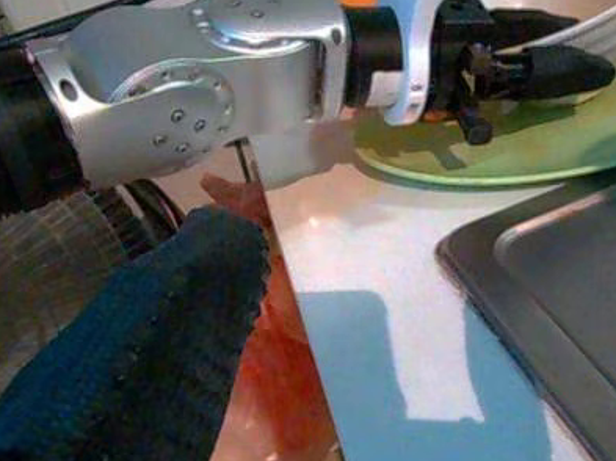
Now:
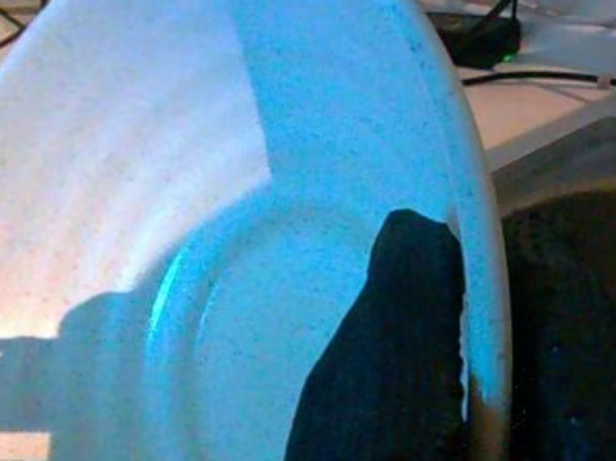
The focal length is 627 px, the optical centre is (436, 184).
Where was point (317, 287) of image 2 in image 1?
out of view
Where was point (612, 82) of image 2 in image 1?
out of view
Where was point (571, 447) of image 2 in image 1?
on the gripper
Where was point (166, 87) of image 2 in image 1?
out of view
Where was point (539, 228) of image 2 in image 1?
on the gripper
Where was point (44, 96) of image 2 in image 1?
out of view
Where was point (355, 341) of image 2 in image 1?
on the gripper
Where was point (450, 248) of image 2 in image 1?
on the gripper
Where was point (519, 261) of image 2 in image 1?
on the gripper
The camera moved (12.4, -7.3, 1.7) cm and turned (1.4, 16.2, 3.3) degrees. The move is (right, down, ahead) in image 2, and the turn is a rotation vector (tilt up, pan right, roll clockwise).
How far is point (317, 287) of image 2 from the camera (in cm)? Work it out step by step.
Match in image 1: out of view, so can't triangulate
Estimated depth ~ 14.3 cm
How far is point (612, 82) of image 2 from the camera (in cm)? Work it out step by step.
Match in image 1: out of view, so can't triangulate
Estimated depth ~ 49.2 cm
